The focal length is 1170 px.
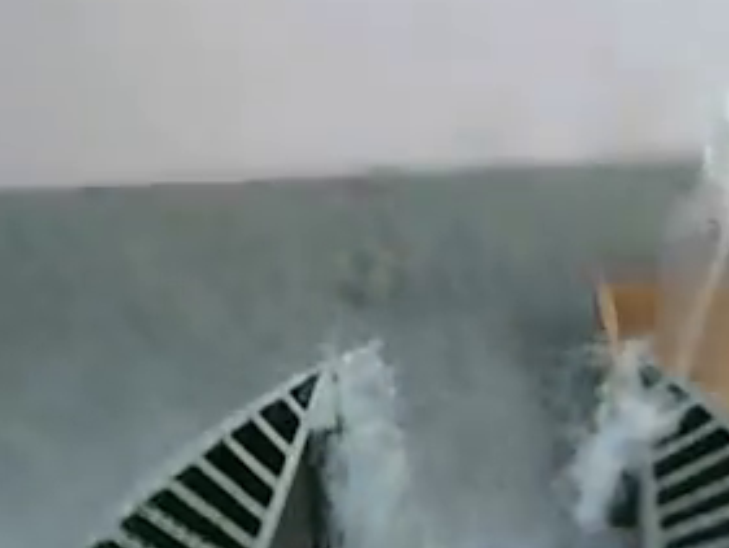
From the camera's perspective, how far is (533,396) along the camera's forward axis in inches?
17.16

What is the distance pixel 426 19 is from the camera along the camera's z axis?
1.753ft

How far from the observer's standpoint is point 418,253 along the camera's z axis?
49.7 cm

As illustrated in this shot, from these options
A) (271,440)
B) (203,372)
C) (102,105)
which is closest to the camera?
(271,440)

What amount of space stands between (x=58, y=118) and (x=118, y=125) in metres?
0.029

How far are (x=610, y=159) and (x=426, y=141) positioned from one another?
0.318ft

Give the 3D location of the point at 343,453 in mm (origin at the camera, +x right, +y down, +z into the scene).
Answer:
(-2, 19, 124)

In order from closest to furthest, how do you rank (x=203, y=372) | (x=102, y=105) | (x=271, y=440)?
(x=271, y=440)
(x=203, y=372)
(x=102, y=105)

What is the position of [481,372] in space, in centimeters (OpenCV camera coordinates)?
(4.4, 3.7, 44.7)

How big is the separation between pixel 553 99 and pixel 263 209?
0.152 meters

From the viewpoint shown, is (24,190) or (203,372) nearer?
(203,372)

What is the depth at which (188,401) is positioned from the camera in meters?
0.452

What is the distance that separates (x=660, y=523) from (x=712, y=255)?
12.68 inches

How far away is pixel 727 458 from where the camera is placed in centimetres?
10.9

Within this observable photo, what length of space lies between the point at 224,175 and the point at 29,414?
6.27 inches

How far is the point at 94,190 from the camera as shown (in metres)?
0.550

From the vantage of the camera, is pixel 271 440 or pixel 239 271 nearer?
pixel 271 440

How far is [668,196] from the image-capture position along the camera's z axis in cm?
50.7

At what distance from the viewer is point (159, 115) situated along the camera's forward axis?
57.2 centimetres

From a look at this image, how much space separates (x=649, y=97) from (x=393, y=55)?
0.415 feet

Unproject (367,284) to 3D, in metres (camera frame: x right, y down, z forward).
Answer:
(0.001, 0.004, 0.487)

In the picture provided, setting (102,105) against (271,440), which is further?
(102,105)

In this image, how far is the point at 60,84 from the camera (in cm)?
56.3
